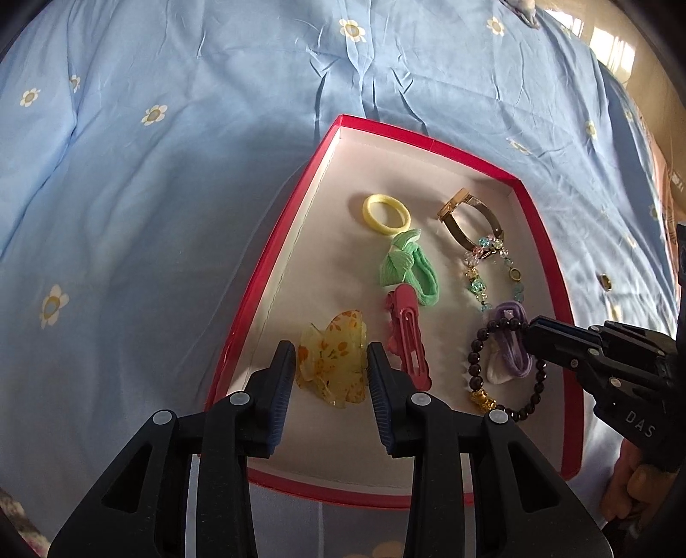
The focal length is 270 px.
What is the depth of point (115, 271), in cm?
16.3
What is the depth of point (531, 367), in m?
0.132
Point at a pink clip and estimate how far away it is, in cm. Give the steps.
Pixel: (401, 301)
Edges: (388, 341), (420, 336)
Size in the image = √((420 − 388)² + (341 − 336)²) = 32 px
Real size ≈ 1.7 cm
Depth = focal length × real size / size in the image = 270 × 1.7 / 32 = 14.3 cm
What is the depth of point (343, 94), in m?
0.310
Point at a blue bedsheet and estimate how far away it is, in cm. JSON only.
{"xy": [155, 126], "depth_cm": 26.6}
